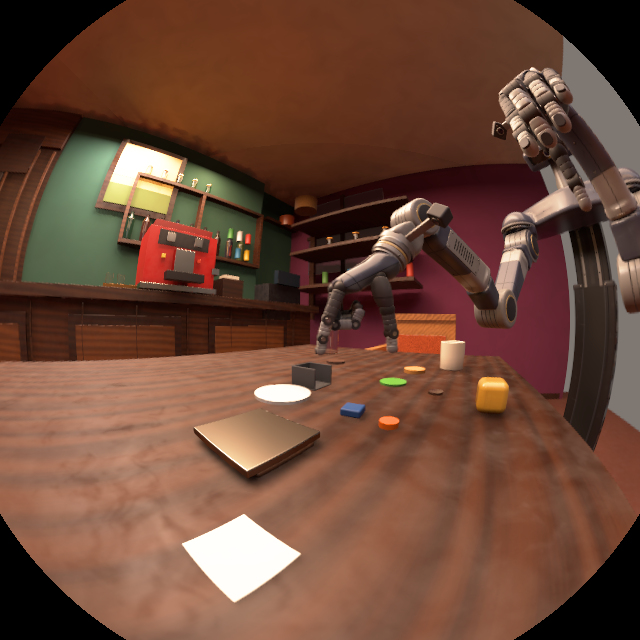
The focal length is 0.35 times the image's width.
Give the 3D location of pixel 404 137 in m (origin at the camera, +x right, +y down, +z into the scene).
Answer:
(1.033, -2.231, 1.983)

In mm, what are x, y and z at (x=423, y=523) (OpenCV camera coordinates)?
(68, 134, 94)

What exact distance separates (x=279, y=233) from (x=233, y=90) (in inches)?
103.59

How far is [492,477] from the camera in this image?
4.68 inches

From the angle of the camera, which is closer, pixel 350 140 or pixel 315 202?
pixel 350 140

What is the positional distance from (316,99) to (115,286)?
2489mm

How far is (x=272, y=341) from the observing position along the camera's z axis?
7.533ft

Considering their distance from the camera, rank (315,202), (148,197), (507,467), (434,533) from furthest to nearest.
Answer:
(315,202), (148,197), (507,467), (434,533)

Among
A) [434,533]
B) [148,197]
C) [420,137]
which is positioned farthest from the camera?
[420,137]

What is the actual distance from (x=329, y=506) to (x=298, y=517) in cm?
2.4

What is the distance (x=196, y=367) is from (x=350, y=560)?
59.4 centimetres

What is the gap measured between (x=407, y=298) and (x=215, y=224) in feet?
8.671

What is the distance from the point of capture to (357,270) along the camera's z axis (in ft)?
0.949

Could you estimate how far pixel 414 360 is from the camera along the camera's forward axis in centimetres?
75.1

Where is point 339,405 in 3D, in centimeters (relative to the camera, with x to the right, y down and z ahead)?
(3.1, 13.5, 33.9)

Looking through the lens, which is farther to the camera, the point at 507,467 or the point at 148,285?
the point at 148,285

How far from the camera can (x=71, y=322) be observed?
79.2 centimetres

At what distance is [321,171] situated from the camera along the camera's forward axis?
2.895 metres

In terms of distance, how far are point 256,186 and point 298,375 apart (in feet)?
10.981

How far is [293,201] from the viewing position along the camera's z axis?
3.842 meters

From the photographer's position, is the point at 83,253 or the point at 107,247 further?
the point at 107,247

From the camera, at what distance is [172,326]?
1436mm

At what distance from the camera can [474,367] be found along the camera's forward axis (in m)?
0.569
